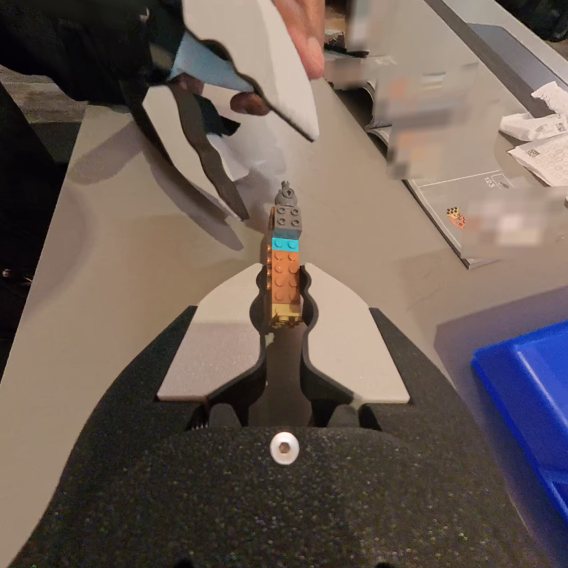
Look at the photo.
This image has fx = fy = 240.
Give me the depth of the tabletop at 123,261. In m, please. 0.179
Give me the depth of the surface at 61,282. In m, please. 0.167
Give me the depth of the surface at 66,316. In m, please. 0.157
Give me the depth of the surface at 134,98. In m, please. 0.149
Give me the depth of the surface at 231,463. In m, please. 0.047
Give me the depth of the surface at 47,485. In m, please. 0.122
